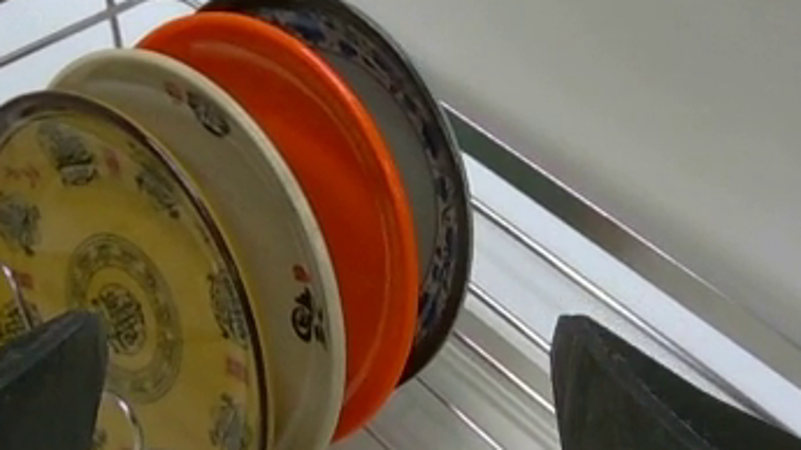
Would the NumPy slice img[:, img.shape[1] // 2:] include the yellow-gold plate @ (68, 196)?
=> no
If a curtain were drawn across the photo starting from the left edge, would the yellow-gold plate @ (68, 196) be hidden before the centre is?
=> yes
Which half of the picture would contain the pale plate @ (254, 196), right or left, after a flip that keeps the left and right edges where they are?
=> left
